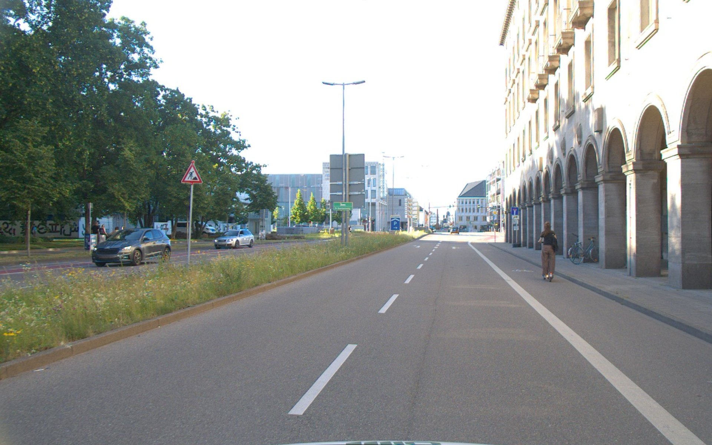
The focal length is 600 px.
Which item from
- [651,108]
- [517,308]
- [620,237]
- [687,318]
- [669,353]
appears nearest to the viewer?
[669,353]

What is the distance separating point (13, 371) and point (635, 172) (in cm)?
1712

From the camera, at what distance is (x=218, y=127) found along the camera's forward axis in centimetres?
7280

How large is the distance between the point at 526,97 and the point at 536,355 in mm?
33954

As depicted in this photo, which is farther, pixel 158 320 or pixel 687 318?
pixel 687 318

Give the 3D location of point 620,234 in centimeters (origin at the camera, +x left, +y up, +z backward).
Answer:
(-927, -55, -2146)

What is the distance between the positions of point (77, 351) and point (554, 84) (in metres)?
29.6

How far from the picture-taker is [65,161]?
1451 inches

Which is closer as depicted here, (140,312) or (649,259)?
(140,312)

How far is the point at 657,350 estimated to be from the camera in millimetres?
7746

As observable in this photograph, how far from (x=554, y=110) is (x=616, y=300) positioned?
16319mm

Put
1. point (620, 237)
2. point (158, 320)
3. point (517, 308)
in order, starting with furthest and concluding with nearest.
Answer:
1. point (620, 237)
2. point (517, 308)
3. point (158, 320)

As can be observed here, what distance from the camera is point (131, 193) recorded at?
40396mm

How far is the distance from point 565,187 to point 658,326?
1978 cm

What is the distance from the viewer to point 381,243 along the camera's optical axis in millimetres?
37923

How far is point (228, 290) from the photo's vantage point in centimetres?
1203

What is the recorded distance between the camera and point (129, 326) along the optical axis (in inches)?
308

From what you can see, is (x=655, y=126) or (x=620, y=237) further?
(x=620, y=237)

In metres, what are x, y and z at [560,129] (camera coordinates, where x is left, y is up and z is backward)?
(-10.01, 4.31, -30.25)

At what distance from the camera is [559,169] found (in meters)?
28.4

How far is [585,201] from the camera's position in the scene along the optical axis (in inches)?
991

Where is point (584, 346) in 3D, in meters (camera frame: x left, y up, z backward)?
(-2.96, -1.62, -7.96)

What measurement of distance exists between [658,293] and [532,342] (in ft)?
21.8
